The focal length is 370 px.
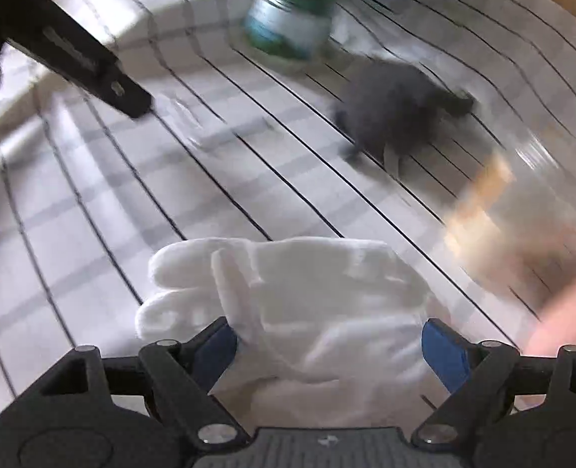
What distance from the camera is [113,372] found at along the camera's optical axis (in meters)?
0.083

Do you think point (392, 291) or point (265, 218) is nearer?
point (392, 291)

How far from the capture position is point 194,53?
1.160 feet

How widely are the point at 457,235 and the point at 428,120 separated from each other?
90 mm

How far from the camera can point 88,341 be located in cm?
18.0

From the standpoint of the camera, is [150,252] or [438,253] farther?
[438,253]

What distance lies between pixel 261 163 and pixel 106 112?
0.147m

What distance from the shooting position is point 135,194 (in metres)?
0.244

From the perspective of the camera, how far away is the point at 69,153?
0.252 m

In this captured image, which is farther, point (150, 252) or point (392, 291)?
point (150, 252)

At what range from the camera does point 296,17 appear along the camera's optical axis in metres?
0.310

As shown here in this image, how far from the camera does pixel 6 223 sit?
0.205 meters

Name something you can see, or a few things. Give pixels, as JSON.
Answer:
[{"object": "white glove", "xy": [313, 314]}]

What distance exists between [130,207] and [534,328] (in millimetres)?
305

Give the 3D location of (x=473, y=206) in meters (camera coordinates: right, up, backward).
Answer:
(0.125, 0.019, -0.231)

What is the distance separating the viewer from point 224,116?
1.022 feet

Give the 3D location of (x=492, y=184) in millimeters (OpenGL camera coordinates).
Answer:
(129, 32, -213)

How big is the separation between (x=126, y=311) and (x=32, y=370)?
0.224 ft
